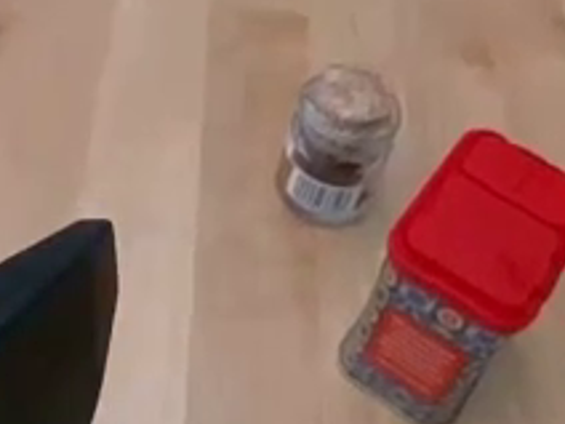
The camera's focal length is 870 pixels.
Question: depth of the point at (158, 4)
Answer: 41.0 centimeters

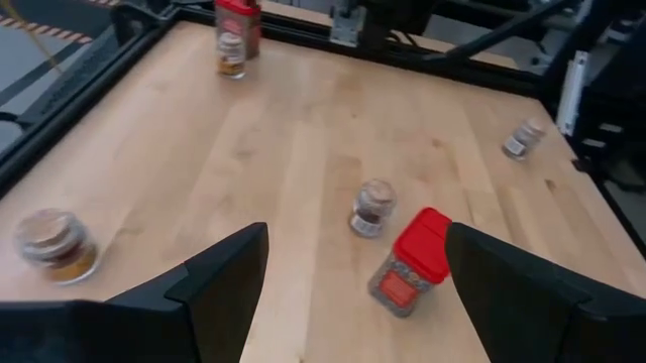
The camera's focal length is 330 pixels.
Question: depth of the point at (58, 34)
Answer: 192.8 centimeters

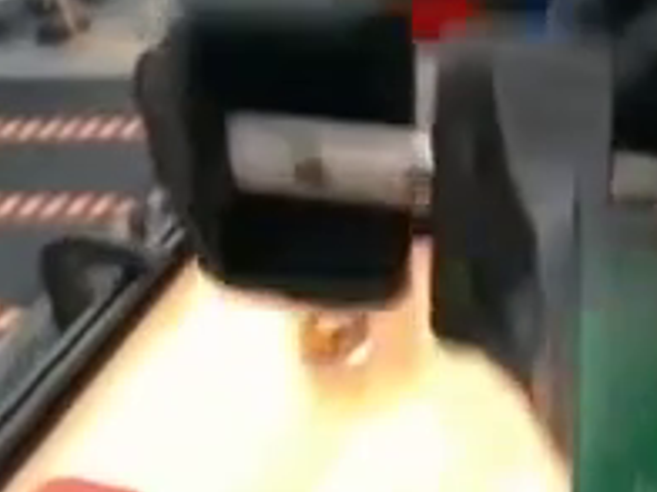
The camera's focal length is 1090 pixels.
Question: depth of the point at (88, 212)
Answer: 300.6 centimeters

